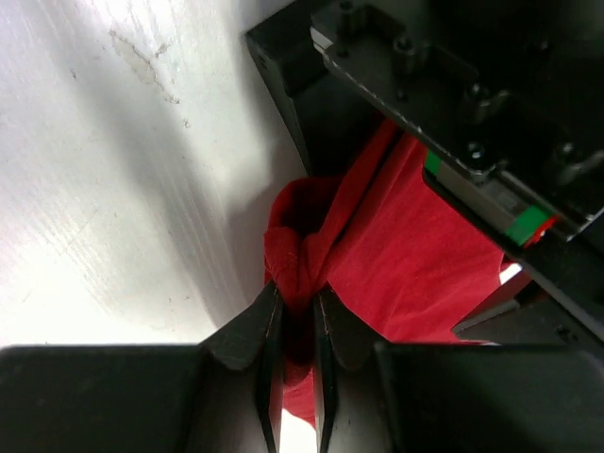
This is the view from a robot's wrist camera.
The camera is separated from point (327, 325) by 9 centimetres.
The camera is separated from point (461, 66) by 8 centimetres.
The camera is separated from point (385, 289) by 22 centimetres.
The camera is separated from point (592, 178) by 7 centimetres.
